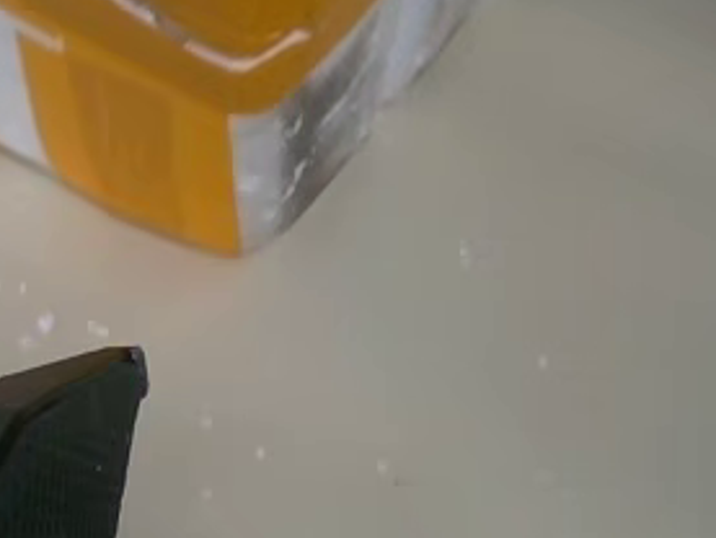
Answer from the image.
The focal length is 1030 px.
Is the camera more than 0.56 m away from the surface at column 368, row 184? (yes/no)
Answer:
No
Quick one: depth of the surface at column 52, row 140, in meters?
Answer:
The surface at column 52, row 140 sits about 0.29 m away.
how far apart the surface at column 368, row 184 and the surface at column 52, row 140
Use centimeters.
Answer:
Looks like 10 cm.
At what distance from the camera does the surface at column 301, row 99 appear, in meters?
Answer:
Estimated at 0.25 m.
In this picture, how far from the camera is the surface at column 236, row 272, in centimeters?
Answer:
31 cm, roughly.
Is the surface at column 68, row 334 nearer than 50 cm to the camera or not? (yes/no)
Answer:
Yes
